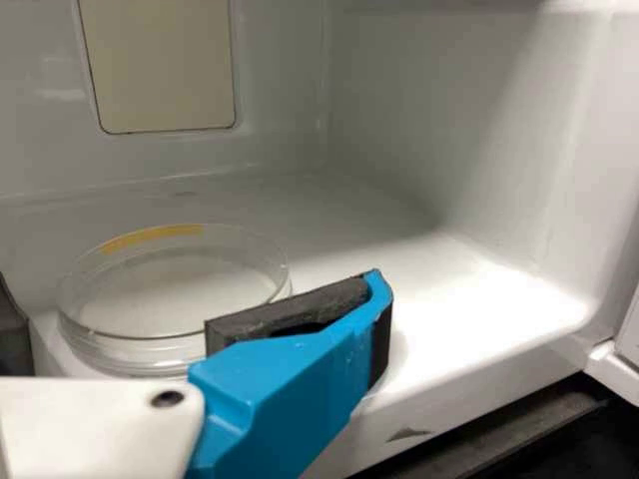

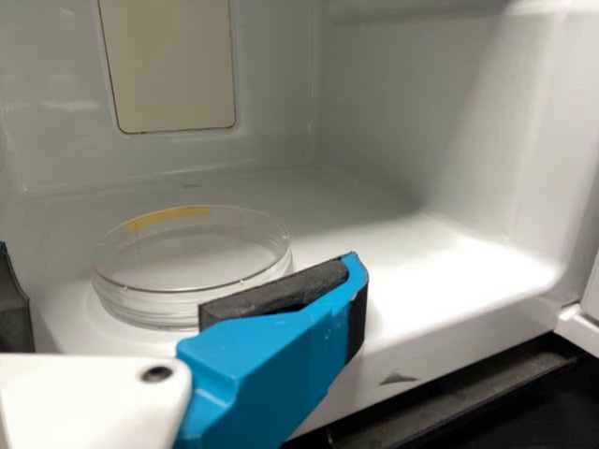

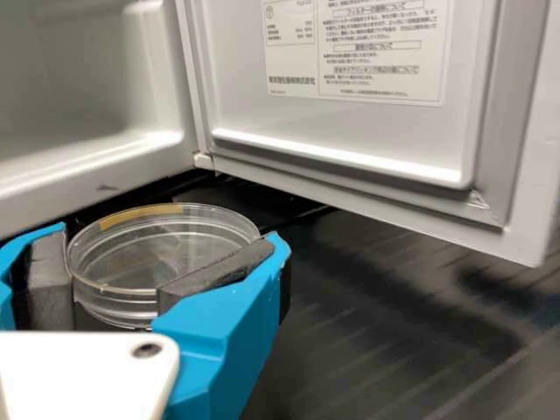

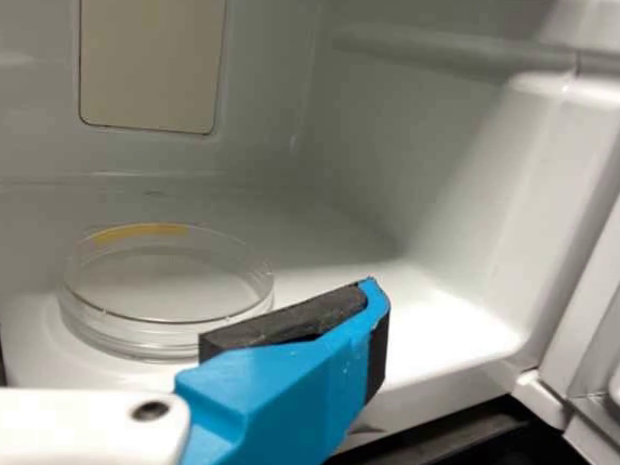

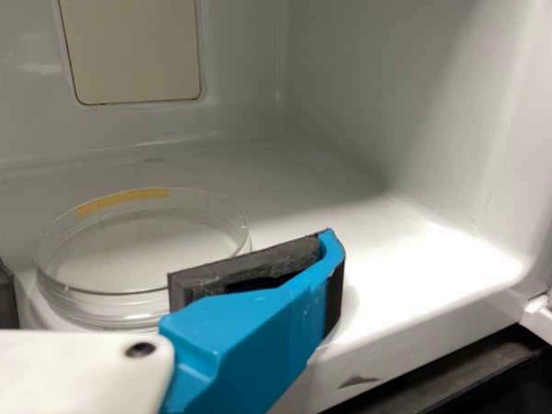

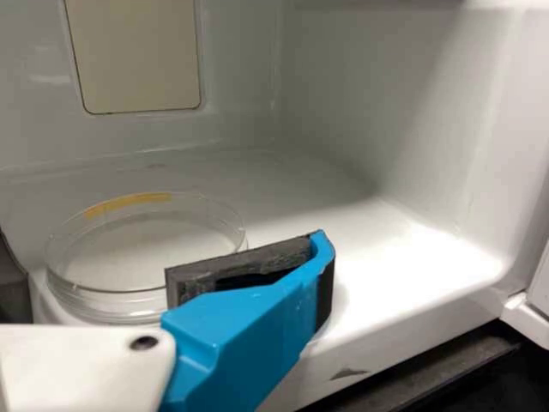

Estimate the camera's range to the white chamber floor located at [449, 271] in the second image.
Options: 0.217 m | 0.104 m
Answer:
0.217 m
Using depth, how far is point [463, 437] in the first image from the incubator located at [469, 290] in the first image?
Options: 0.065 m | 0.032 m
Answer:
0.065 m
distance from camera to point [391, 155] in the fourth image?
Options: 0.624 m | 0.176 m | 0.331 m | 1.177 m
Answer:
0.331 m
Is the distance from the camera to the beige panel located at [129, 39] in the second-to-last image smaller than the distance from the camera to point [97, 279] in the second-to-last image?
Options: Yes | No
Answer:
No
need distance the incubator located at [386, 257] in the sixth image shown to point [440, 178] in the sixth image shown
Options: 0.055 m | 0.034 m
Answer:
0.055 m
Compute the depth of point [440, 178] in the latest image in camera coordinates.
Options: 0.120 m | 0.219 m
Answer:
0.219 m
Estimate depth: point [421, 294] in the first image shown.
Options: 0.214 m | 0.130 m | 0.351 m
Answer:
0.214 m
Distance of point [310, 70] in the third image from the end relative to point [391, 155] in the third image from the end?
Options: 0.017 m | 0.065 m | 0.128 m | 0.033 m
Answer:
0.128 m
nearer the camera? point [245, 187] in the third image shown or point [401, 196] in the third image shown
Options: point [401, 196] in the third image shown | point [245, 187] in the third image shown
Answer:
point [401, 196] in the third image shown
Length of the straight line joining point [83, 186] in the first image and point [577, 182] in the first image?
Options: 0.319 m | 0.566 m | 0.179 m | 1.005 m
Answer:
0.319 m
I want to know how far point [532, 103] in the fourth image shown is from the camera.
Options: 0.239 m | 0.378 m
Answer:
0.239 m
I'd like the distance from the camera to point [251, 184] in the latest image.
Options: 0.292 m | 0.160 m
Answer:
0.292 m
